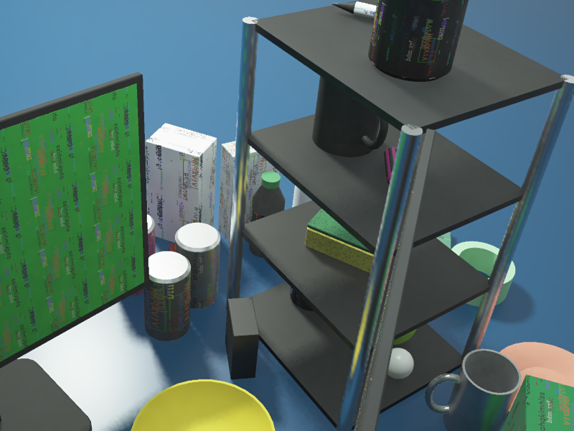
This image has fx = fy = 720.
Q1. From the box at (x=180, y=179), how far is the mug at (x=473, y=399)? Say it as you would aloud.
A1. fifty-five centimetres

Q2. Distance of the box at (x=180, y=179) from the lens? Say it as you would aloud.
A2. one hundred thirteen centimetres

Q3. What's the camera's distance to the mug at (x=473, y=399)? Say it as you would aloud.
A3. ninety centimetres

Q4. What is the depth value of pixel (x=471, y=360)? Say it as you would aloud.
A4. ninety-four centimetres

